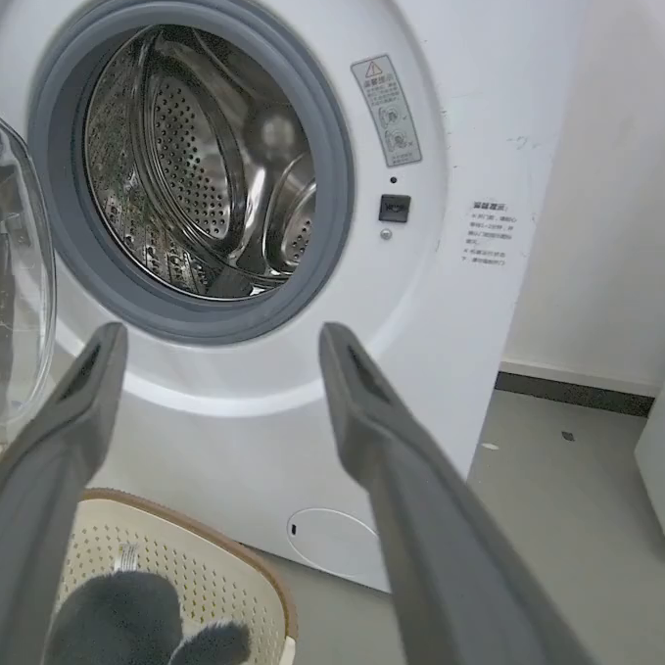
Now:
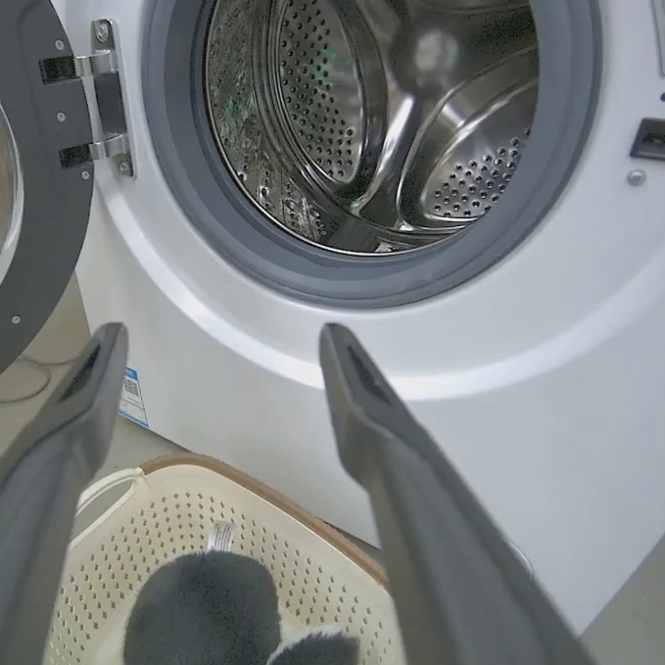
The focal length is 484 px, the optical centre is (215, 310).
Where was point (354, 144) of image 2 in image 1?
[223, 206]
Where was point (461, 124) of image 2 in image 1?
[303, 188]
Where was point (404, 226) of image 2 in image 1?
[272, 272]
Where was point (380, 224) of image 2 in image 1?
[252, 272]
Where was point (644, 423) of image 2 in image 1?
[427, 408]
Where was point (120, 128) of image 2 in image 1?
[17, 208]
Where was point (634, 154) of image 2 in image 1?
[381, 218]
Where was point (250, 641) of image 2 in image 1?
[155, 642]
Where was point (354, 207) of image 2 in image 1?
[230, 258]
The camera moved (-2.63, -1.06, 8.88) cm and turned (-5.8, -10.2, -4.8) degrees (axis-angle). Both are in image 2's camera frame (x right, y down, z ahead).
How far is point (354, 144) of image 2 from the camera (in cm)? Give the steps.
Match in image 1: (223, 206)
Lens distortion: small
Corrected for the turn = (223, 206) rotated by (5.8, 10.2, 4.8) degrees = (323, 155)
Parallax in x = 323 − 354 = -31 px
Pixels from centre = 323 − 215 = 108 px
Depth = (focal length × move right − pixels from centre × move ahead) ÷ parallax = (484 × (-2.63) − 108 × 8.88) ÷ (-31) = (-1272.92 − 959.04) ÷ (-31) = -2231.96 ÷ (-31) = 72.0 cm
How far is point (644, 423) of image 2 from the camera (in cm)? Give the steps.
Match in image 1: (427, 408)
Lens distortion: too large to triangulate
Depth by eye ≈ 31.1 cm
